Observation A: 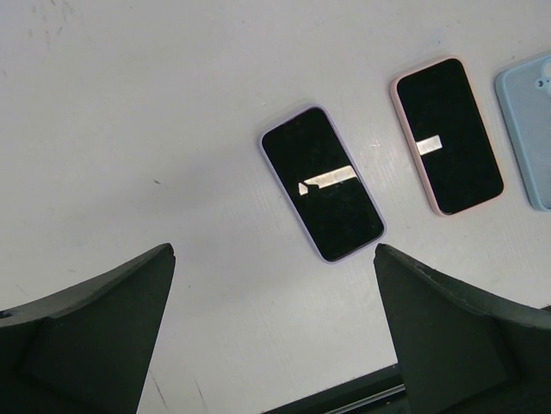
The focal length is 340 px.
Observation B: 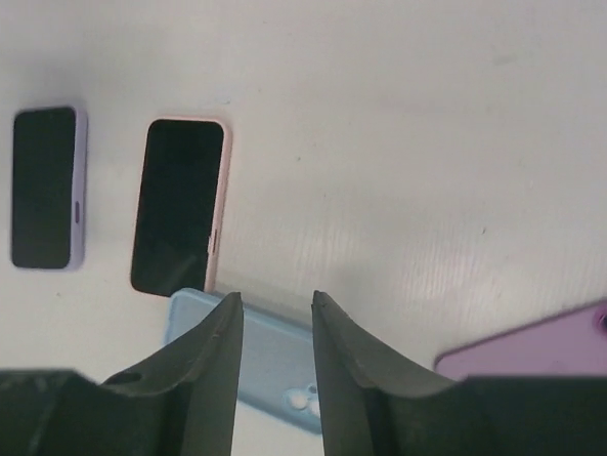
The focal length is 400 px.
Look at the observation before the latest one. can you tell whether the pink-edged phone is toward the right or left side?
Right.

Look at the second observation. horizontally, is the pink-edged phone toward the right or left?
Left.

